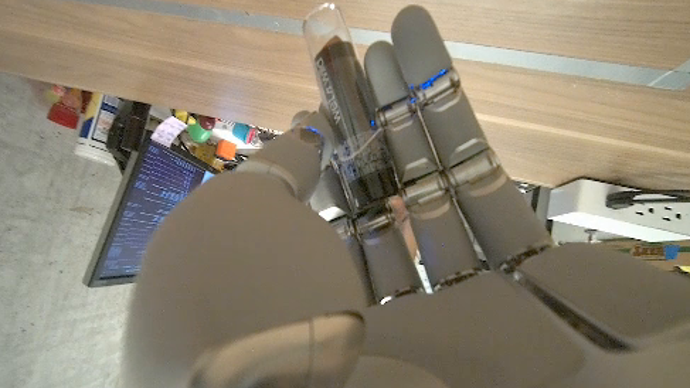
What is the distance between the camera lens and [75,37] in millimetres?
401

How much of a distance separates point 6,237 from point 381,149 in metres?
1.295

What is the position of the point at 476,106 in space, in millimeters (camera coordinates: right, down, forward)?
(135, -81, 342)

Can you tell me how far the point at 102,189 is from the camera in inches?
47.29

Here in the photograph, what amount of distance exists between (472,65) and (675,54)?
0.123 m

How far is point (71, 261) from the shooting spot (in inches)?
43.44

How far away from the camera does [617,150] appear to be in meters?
0.359

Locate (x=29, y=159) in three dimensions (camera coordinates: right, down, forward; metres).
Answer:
(-0.978, -0.098, 0.917)

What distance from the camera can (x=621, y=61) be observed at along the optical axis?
245 mm

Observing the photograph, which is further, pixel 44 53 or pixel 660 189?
pixel 44 53

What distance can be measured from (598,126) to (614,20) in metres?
0.138

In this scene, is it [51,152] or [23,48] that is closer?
[23,48]

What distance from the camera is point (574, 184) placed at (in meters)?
0.448

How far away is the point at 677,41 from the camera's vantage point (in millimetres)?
220

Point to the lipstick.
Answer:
(345, 101)

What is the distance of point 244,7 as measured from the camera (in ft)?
0.916

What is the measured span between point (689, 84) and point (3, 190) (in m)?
1.392
